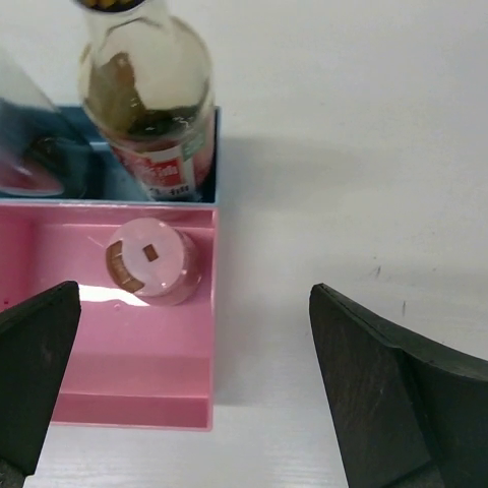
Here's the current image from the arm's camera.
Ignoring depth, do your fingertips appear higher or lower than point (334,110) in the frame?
Lower.
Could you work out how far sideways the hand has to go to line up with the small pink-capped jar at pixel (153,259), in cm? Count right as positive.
-3
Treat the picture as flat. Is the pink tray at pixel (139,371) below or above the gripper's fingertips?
Below.
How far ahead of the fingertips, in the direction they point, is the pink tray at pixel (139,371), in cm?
5
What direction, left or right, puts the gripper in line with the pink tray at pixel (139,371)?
left
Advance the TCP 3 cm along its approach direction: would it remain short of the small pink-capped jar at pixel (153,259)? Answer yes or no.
Yes.
